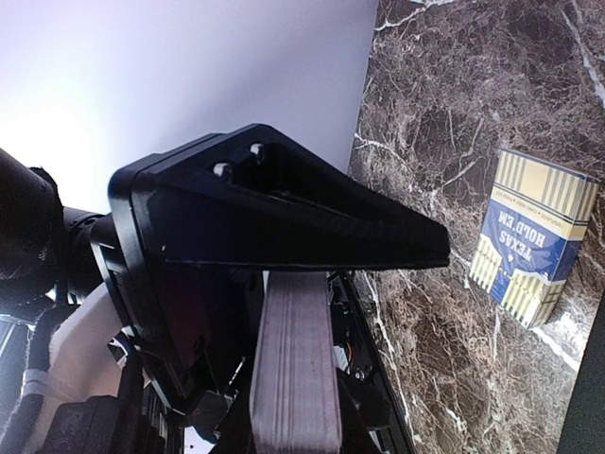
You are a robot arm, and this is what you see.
### Is the point at (445, 42) further back in the scene than the point at (337, 187)?
Yes

### Is the point at (458, 392) further back in the scene than the point at (216, 49)?
No

### Is the point at (241, 80) further back in the scene than the point at (463, 118)?
Yes

### For this image, determine the depth of the point at (71, 84). A rough figure will do.
About 399 mm

### Between the point at (337, 187) and the point at (458, 392), how far is it? A rough figure will do.
About 224 mm

